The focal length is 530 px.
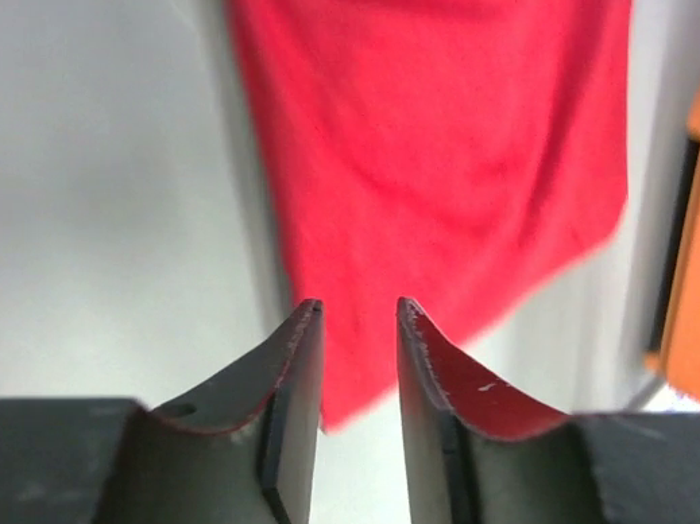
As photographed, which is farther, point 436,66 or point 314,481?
point 314,481

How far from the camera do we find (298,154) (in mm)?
187

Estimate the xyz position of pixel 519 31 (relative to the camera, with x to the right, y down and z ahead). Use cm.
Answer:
(8.1, -11.0, 24.6)

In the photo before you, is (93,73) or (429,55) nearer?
(93,73)

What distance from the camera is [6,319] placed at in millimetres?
158

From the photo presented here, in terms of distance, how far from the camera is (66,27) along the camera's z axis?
14.1cm

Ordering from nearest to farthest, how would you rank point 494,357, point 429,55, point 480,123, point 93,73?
point 93,73 → point 429,55 → point 480,123 → point 494,357

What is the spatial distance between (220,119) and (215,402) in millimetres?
123

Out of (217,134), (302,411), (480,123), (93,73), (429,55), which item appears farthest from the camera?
(480,123)

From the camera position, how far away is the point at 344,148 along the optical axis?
200 millimetres

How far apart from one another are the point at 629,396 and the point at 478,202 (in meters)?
0.41

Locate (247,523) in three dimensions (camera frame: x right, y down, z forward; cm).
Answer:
(-1.2, 3.1, 6.3)

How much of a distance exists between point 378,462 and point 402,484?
0.04m

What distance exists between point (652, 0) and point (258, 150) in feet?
0.97

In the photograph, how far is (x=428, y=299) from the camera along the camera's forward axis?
0.866 feet

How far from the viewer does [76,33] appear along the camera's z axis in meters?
0.14

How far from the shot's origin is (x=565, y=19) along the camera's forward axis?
266 millimetres

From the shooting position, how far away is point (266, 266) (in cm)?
21.1

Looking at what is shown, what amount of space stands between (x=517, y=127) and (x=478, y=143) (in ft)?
0.10

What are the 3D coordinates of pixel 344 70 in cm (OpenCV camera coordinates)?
(-0.2, -6.8, 18.6)

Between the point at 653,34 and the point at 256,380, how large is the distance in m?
0.38

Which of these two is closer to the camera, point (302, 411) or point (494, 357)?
point (302, 411)

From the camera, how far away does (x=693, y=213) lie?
0.45 metres
